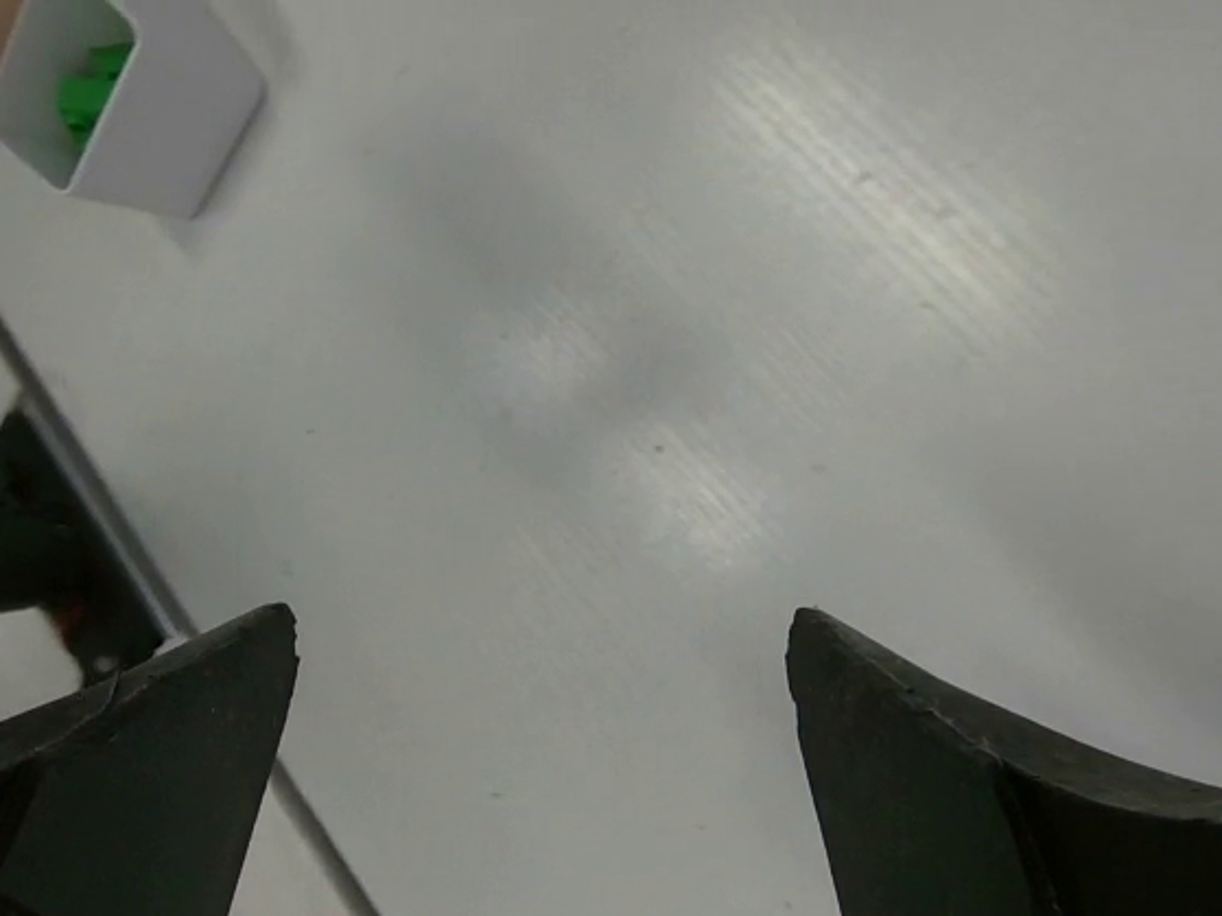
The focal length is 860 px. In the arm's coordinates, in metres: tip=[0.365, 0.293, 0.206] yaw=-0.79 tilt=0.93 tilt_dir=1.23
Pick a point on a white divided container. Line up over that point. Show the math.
White divided container: at (193, 71)
Where the gripper would land: (817, 542)
Gap right in the image ≈ -0.285 m
Gap up in the image ≈ 0.213 m
Image right, in the arm's axes = (cos(yaw), sin(yaw)) = (cos(-0.79), sin(-0.79)) = (0.704, -0.710)
Image up, in the arm's axes = (-sin(yaw), cos(yaw)) = (0.710, 0.704)
Move = gap right × image right + gap up × image up = -0.285 × (0.704, -0.710) + 0.213 × (0.710, 0.704) = (-0.049, 0.352) m
Target = tip + move = (0.365, 0.293) + (-0.049, 0.352) = (0.316, 0.645) m
Distance to move = √((-0.049)² + 0.352²) = 0.355 m
Already lined up (within 0.02 m)? 0.355 ≥ 0.02, so no
